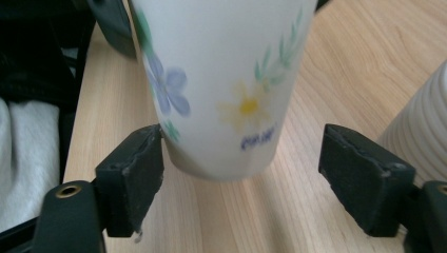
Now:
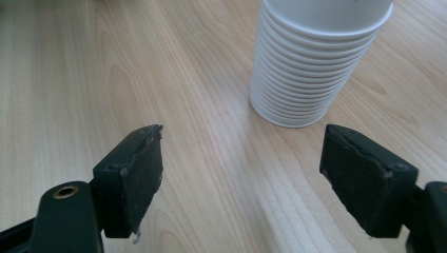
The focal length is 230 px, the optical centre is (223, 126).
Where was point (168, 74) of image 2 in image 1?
hidden
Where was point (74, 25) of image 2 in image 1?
hidden
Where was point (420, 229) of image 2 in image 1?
on the gripper
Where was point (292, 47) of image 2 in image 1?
out of view
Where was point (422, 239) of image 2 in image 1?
on the gripper
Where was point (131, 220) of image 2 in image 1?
on the gripper
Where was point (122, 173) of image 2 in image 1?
on the gripper
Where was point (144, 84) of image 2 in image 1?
hidden
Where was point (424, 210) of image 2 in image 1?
on the gripper
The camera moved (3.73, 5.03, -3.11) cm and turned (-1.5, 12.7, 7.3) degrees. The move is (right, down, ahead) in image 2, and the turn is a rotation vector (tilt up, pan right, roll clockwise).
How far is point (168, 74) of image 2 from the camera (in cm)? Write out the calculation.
Same point in image 1: hidden, so can't triangulate
Estimated depth ~ 23.0 cm
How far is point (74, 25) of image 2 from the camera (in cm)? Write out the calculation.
Same point in image 1: hidden, so can't triangulate
Estimated depth ~ 27.2 cm
